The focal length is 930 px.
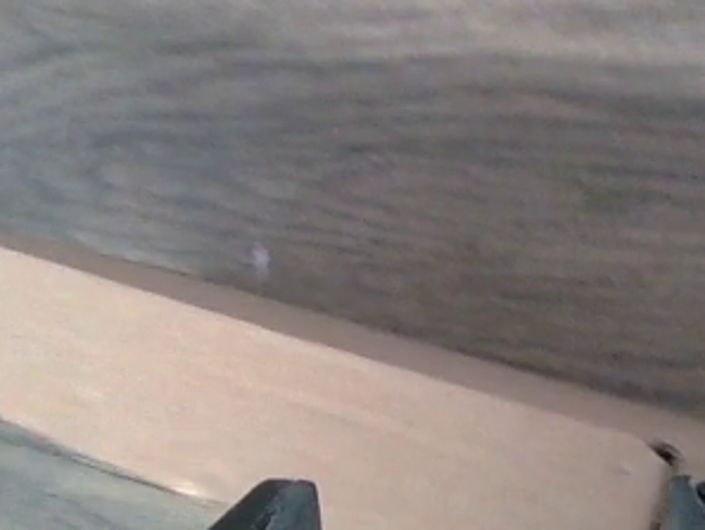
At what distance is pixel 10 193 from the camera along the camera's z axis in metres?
0.399

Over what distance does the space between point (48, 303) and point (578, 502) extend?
11.1 cm

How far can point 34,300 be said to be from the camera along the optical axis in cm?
19.3

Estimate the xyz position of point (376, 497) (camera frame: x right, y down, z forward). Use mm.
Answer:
(4, 37, 151)

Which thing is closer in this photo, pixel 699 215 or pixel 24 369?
pixel 24 369

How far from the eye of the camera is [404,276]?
30.3cm

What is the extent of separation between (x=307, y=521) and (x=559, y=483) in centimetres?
5.5

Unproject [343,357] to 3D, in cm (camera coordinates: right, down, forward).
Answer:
(-0.1, 1.5, 15.9)

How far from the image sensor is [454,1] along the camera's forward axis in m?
0.309

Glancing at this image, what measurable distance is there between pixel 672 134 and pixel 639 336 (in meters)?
0.061

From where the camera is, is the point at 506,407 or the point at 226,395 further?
the point at 226,395

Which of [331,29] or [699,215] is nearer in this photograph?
[699,215]

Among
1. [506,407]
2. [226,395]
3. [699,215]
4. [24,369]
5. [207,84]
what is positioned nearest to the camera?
[506,407]

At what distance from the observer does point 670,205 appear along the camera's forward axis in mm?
262

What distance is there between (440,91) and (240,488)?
0.589 feet

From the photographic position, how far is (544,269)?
27.9 cm

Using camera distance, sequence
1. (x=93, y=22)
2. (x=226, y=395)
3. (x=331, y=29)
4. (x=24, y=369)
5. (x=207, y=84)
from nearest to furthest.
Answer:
(x=226, y=395)
(x=24, y=369)
(x=331, y=29)
(x=207, y=84)
(x=93, y=22)

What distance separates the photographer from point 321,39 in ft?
1.095

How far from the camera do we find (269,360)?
0.166 meters

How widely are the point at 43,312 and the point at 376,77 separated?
0.163 m

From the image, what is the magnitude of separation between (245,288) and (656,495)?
0.715ft

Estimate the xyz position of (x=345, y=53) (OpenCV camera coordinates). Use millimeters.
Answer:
(-2, -75, 327)

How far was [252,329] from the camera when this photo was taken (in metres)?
0.169
